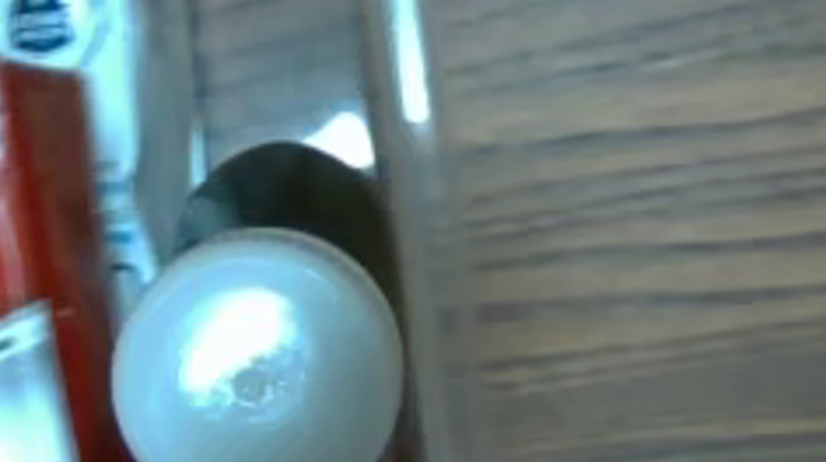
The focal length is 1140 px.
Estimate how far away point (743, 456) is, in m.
0.224
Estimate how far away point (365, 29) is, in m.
0.219
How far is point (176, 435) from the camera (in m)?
0.115
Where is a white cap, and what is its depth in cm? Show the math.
Position in the image: (260, 355)
Edges: (113, 376), (400, 376)
Span in the image = 400 − 113 = 287 px
Real span ≈ 2.9 cm
Depth = focal length × real span ÷ span in the image = 1140 × 2.9 ÷ 287 = 11.5 cm
